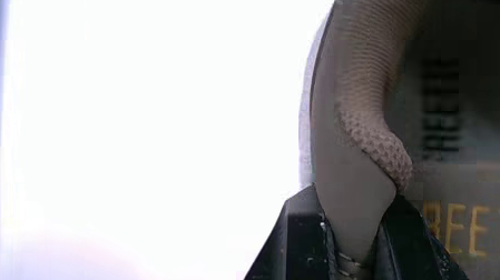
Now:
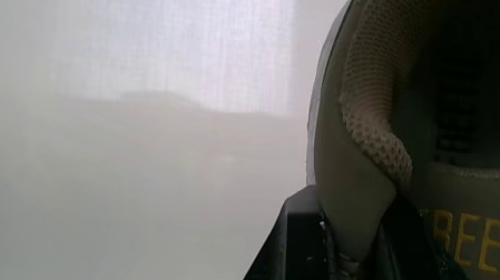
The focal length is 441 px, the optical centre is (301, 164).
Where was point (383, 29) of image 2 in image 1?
on the gripper
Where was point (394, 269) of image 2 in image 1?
on the gripper
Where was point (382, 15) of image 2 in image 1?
on the gripper
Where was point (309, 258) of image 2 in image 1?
on the gripper
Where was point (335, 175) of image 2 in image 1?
on the gripper
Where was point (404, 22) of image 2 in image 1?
on the gripper
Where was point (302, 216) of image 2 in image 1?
on the gripper
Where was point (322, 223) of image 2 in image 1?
on the gripper
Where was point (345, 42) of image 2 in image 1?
on the gripper
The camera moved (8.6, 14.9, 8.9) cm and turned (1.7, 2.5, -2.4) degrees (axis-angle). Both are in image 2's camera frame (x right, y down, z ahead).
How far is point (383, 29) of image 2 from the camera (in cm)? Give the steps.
Match in image 1: it moves with the camera, so can't triangulate
Estimated depth ≈ 6.5 cm
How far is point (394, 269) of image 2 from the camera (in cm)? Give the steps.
Match in image 1: it moves with the camera, so can't triangulate
Estimated depth ≈ 6.4 cm
